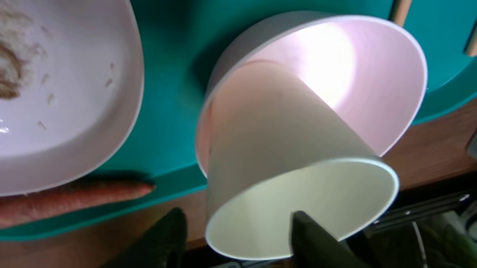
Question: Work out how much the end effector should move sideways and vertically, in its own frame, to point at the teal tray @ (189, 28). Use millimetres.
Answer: 25 millimetres left, 67 millimetres up.

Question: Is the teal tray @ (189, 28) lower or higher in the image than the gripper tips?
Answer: Higher.

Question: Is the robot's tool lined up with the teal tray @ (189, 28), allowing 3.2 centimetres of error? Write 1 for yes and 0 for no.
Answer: 0

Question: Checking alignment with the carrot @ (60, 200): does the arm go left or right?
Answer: Left.

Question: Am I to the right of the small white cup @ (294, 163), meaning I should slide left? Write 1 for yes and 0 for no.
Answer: 0

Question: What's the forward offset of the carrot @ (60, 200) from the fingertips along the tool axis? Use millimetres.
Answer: 59 millimetres.

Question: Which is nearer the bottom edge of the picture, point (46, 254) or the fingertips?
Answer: Point (46, 254).

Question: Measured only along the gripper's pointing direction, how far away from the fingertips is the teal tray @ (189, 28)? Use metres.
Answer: 0.065 metres.

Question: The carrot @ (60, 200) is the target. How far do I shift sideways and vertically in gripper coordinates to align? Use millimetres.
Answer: 124 millimetres left, 43 millimetres down.

